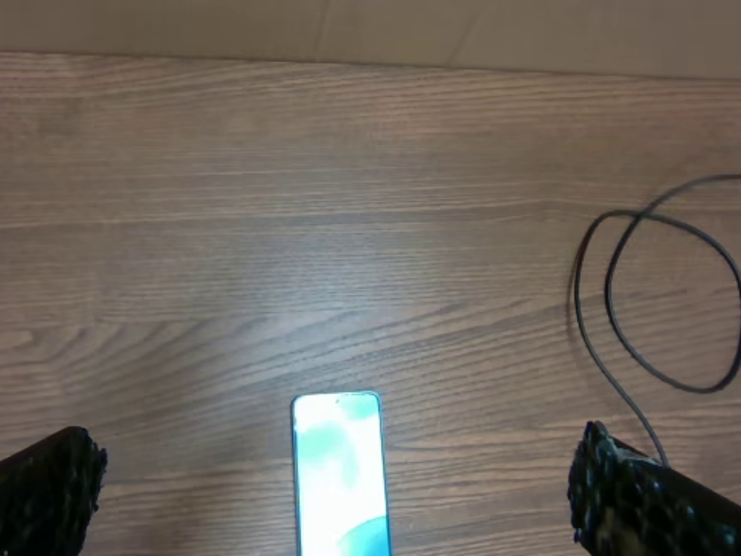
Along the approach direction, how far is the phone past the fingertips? 244 mm forward.
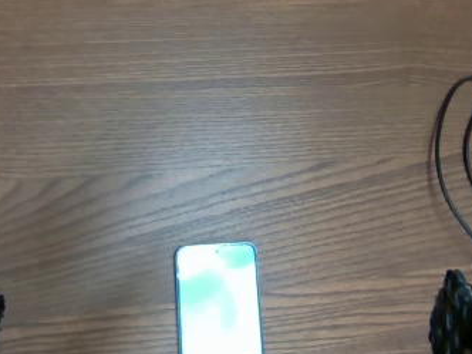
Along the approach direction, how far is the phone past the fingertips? 243 mm forward.
